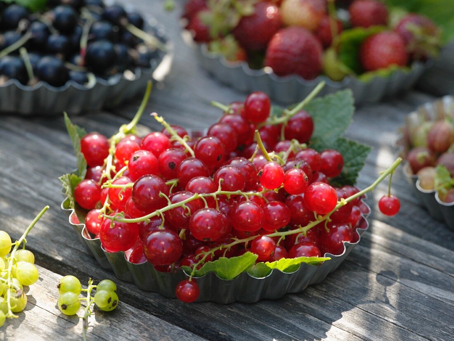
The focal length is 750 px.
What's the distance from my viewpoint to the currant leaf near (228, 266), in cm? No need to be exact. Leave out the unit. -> 24
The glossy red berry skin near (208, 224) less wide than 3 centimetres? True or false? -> true
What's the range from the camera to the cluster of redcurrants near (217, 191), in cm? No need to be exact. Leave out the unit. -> 24
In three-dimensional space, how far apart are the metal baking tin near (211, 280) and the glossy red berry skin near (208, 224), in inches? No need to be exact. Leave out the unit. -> 1
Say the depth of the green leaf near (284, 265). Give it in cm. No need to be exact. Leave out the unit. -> 25
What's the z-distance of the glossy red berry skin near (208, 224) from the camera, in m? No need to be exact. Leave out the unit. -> 0.24
